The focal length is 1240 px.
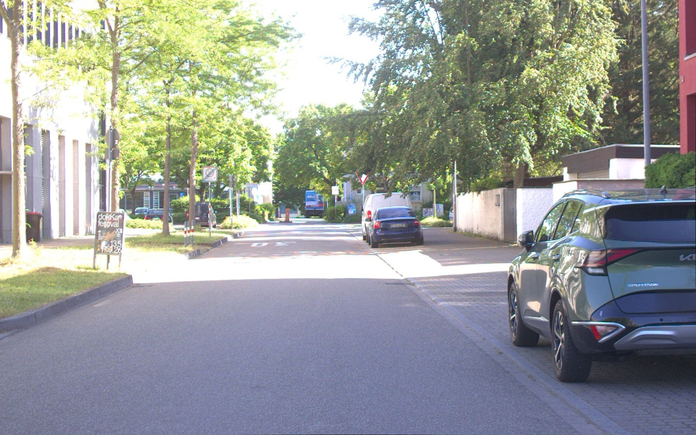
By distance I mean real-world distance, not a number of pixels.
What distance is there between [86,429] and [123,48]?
2744 cm

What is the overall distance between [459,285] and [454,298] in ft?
8.99

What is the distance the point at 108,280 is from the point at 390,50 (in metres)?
22.2

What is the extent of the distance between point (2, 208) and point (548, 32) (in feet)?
59.0

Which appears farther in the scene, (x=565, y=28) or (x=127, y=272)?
(x=565, y=28)

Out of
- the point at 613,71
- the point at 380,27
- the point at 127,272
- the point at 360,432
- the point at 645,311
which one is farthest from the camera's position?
the point at 380,27

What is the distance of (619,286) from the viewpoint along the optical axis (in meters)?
9.86

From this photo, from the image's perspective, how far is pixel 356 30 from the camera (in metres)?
40.8

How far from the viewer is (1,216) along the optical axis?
3942cm

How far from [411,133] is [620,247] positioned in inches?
1269

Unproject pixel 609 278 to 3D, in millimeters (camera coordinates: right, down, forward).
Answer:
(2100, 520, 9873)

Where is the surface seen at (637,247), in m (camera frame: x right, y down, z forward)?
(2.30, 0.27, 9.83)

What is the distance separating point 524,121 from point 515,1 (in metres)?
5.60

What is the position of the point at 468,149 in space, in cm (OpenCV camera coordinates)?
(381, -198, 3865)

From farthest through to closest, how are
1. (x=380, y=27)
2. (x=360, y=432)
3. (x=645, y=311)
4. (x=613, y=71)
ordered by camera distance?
(x=380, y=27) > (x=613, y=71) > (x=645, y=311) > (x=360, y=432)

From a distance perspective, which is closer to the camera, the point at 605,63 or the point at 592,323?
the point at 592,323

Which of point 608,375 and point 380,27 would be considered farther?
point 380,27

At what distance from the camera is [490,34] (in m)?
42.0

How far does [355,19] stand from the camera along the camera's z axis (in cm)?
4337

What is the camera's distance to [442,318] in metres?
16.8

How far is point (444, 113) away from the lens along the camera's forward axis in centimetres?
3819

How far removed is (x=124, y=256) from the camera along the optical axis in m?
30.3

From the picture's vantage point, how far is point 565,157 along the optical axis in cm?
4478
